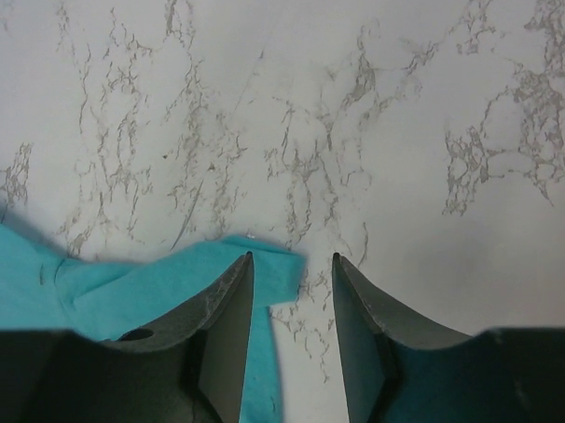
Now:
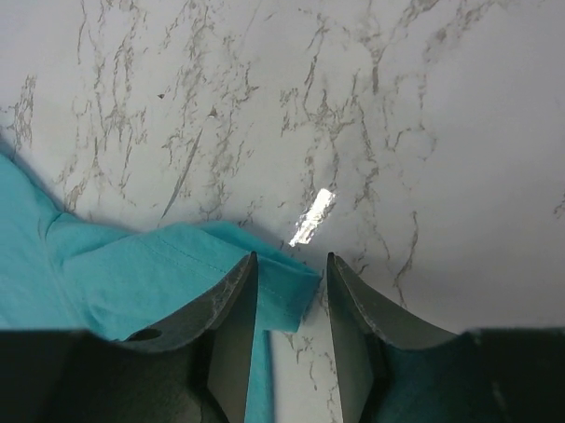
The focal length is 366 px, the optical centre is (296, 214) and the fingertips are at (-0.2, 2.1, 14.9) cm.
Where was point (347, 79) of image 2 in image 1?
[311, 142]
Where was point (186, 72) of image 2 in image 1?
[186, 138]
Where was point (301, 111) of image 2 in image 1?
[280, 163]
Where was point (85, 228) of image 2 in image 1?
[97, 266]
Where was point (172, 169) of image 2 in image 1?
[178, 211]
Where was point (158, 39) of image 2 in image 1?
[160, 115]
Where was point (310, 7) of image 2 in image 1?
[281, 96]
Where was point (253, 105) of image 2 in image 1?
[243, 161]
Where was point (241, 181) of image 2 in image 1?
[238, 215]
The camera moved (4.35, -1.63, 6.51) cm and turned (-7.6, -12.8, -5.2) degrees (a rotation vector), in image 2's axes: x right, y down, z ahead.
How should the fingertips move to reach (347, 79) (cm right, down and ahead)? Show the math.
Same point in image 1: (311, 142)
Lens distortion: small
With the camera's turn undone = (311, 142) rotated by (7.6, 12.8, 5.2) degrees = (407, 92)
Disparity in x = 407 − 347 = 60 px
Pixels from centre = 407 − 296 = 111 px
Depth = (focal length × move right − pixels from centre × move ahead) / disparity = (366 × 4.35 − 111 × 6.51) / 60 = (1592.1 − 722.61) / 60 = 869.49 / 60 = 14.5 cm
Right of the camera = (x − centre x) × depth / focal length = (347 − 296) × 14.5 / 366 = 2.0 cm
Down from the camera = (y − centre y) × depth / focal length = (79 − 214) × 14.5 / 366 = -5.3 cm
Offset = (right, down, depth) − fingertips = (2.0, -5.3, 14.5) − (-0.2, 2.1, 14.9) = (2.2, -7.4, -0.4) cm
Between the fingers? no
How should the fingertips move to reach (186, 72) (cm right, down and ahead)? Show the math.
Same point in image 1: (186, 138)
Lens distortion: small
With the camera's turn undone = (186, 138) rotated by (7.6, 12.8, 5.2) degrees = (278, 83)
Disparity in x = 278 − 186 = 92 px
Pixels from centre = 278 − 296 = -18 px
Depth = (focal length × move right − pixels from centre × move ahead) / disparity = (366 × 4.35 − (-18) × 6.51) / 92 = (1592.1 − (-117.18)) / 92 = 1709.28 / 92 = 18.6 cm
Right of the camera = (x − centre x) × depth / focal length = (186 − 296) × 18.6 / 366 = -5.6 cm
Down from the camera = (y − centre y) × depth / focal length = (72 − 214) × 18.6 / 366 = -7.2 cm
Offset = (right, down, depth) − fingertips = (-5.6, -7.2, 18.6) − (-0.2, 2.1, 14.9) = (-5.4, -9.3, 3.7) cm
Between the fingers? no
